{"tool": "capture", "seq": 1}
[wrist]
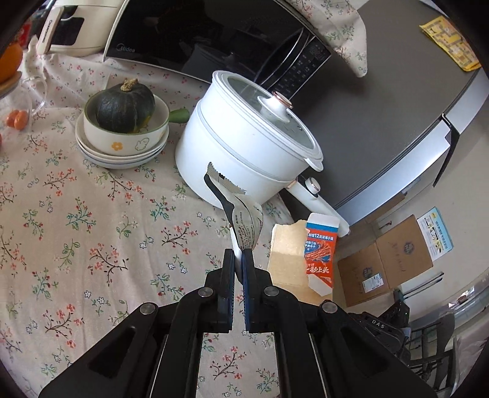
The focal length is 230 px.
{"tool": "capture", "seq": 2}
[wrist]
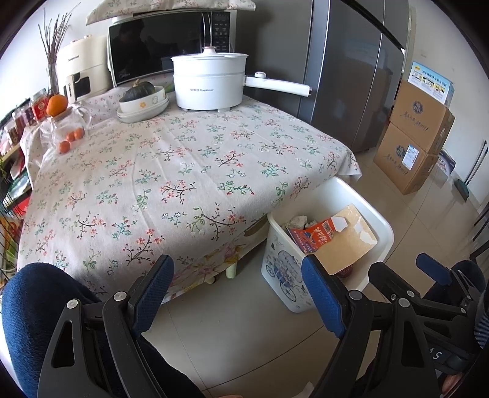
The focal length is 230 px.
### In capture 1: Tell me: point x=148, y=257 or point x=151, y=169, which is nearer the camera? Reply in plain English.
Closer: point x=148, y=257

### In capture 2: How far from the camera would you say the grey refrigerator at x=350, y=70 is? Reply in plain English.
The depth is 497 mm.

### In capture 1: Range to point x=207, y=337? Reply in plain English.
Depth: 205 mm.

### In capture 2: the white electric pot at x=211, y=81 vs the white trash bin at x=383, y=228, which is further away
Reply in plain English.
I'd go with the white electric pot.

